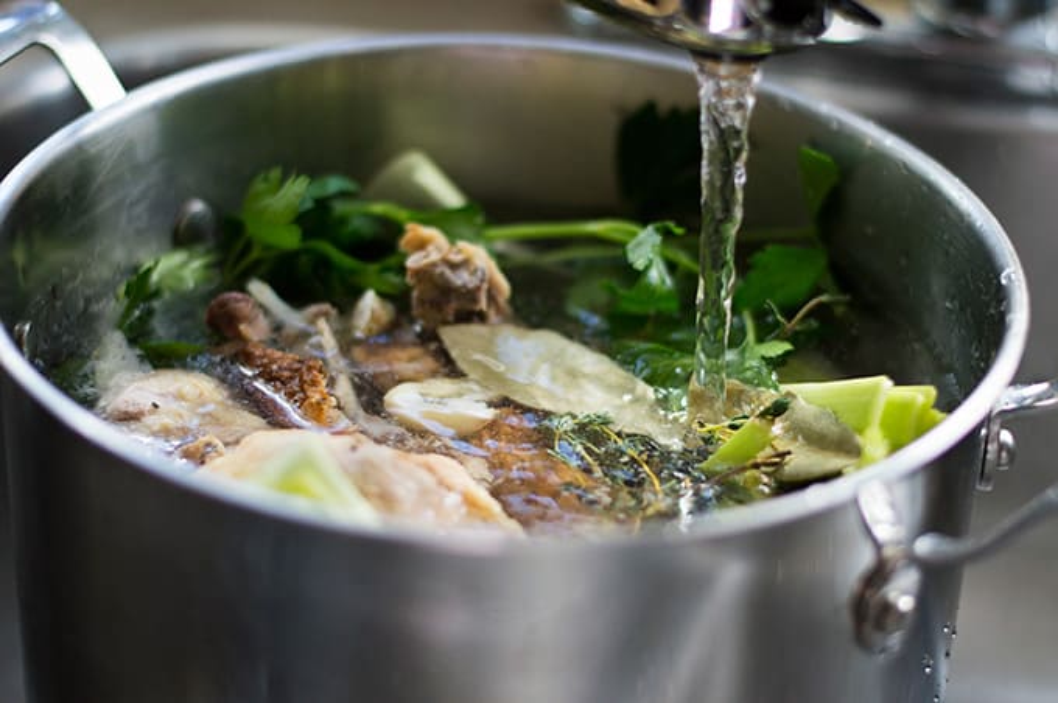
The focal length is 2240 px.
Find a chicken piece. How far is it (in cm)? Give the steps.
Position in the image: (385, 479)
Edge pixels: (241, 442), (515, 523)
Apparent span = sqrt((515 - 241)**2 + (523 - 442)**2) = 286 px
Actual span ~ 7.4 cm
Depth = focal length * actual span / apparent span = 2240 * 7.4 / 286 = 58.0 cm
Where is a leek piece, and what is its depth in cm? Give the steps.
Position in the image: (315, 481)
Edge pixels: (268, 461), (377, 514)
Apparent span = sqrt((377 - 268)**2 + (514 - 461)**2) = 121 px
Actual span ~ 3.0 cm
Depth = focal length * actual span / apparent span = 2240 * 3.0 / 121 = 55.5 cm
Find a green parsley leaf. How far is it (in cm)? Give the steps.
Position in the image: (660, 162)
Edge pixels: (655, 103), (665, 218)
Apparent span = sqrt((665 - 655)**2 + (218 - 103)**2) = 115 px
Actual span ~ 4.1 cm
Depth = focal length * actual span / apparent span = 2240 * 4.1 / 115 = 79.9 cm
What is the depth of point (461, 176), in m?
0.829
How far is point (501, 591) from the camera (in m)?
0.523
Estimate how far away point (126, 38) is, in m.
0.884
